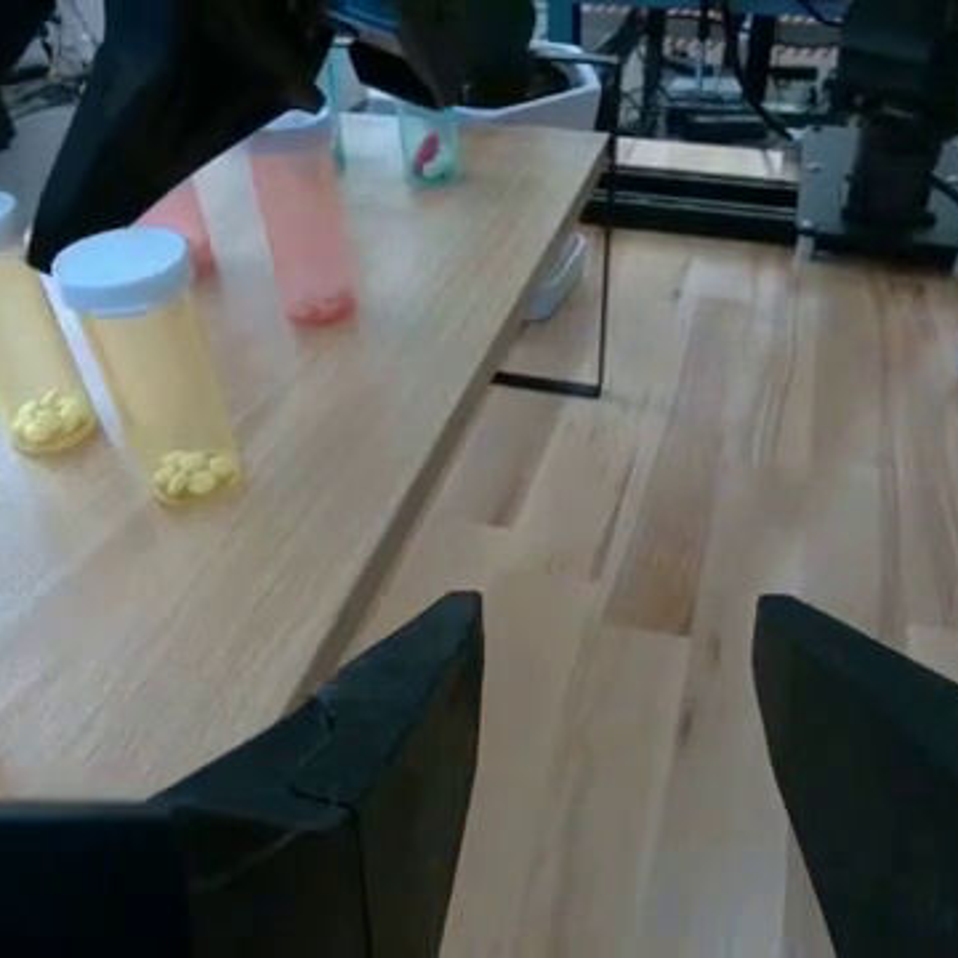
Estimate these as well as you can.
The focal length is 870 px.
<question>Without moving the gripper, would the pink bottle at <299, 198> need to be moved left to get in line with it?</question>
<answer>no</answer>
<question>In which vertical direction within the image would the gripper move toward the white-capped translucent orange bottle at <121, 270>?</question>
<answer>up</answer>
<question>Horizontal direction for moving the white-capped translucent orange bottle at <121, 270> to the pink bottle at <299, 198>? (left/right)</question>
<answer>right</answer>
